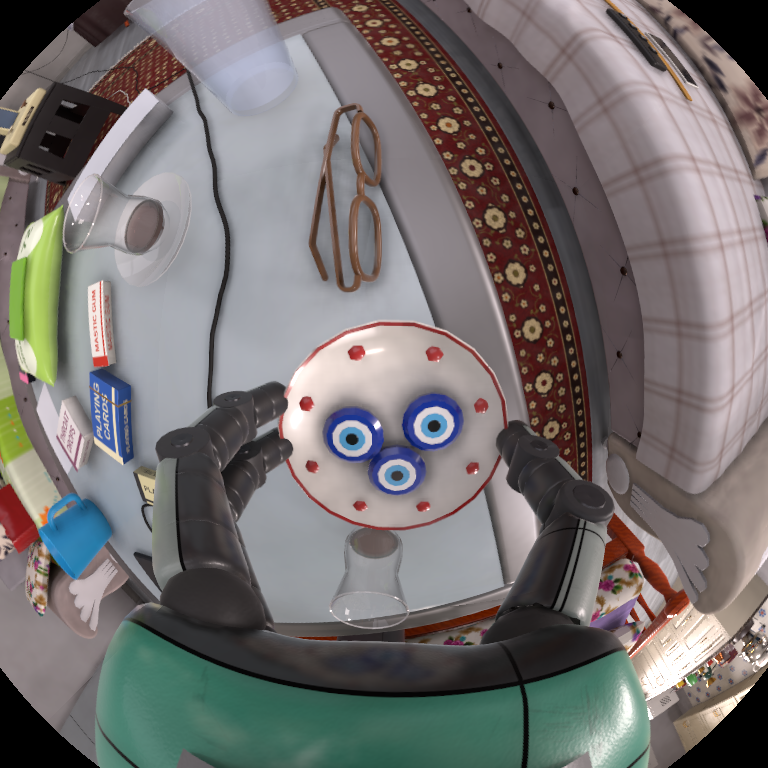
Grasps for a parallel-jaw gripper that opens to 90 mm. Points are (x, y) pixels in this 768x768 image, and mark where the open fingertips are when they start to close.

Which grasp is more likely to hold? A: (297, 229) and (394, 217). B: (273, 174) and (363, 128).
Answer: A

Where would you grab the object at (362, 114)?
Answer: [[304, 202], [395, 197]]

